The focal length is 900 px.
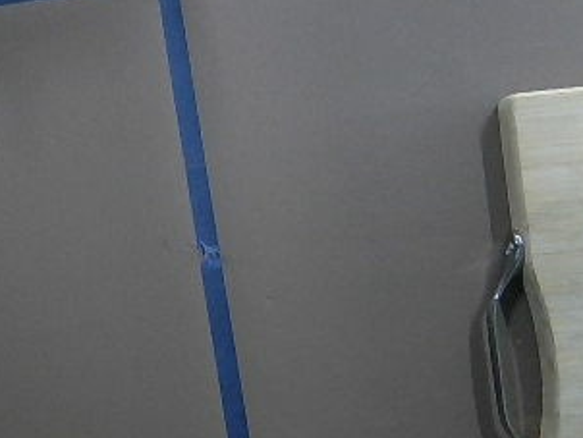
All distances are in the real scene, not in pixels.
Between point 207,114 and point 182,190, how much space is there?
37 mm

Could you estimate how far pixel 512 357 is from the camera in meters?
0.422

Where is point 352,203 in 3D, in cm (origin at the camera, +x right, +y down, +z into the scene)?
(2.8, -0.7, 41.8)

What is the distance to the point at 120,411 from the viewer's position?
401 millimetres

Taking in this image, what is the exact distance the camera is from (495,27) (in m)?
0.431

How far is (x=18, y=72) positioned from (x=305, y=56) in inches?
5.27

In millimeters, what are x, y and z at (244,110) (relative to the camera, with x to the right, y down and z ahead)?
(-22, -50, 416)

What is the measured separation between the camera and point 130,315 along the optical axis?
0.404m

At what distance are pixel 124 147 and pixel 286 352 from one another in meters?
0.120

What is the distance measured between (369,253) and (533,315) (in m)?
0.079

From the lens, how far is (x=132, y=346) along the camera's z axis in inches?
15.88

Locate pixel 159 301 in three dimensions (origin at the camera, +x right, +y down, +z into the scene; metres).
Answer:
(-0.060, 0.038, 0.406)

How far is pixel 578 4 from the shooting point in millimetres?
436

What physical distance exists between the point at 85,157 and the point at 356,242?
13.0 cm

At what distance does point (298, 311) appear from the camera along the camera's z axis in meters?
0.412

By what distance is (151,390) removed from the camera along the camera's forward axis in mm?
403

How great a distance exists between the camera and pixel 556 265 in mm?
411

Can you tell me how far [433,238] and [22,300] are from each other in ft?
0.624
